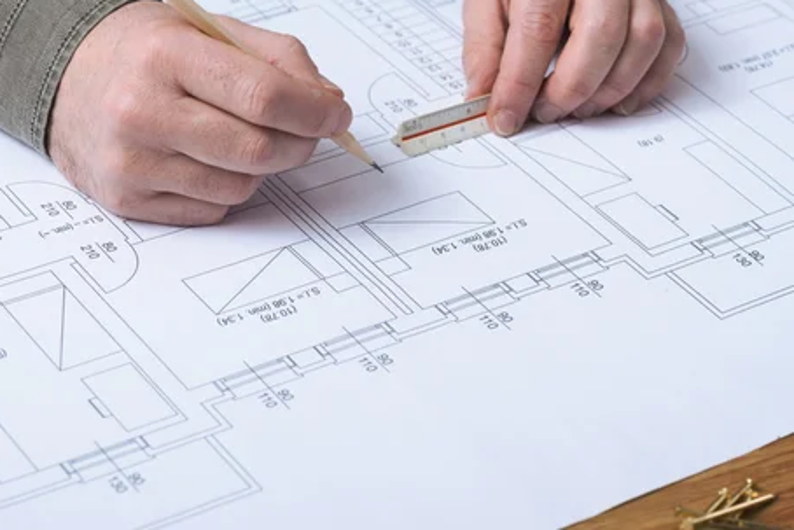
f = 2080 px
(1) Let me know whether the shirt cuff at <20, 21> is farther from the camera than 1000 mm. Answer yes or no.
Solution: no
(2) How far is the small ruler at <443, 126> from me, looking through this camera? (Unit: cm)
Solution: roughly 78.5 cm
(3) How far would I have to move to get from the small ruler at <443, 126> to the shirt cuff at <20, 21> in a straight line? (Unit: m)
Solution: roughly 0.163 m
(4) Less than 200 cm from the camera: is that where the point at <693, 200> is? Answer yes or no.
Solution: yes
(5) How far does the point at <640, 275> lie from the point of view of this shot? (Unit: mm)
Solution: roughly 714 mm
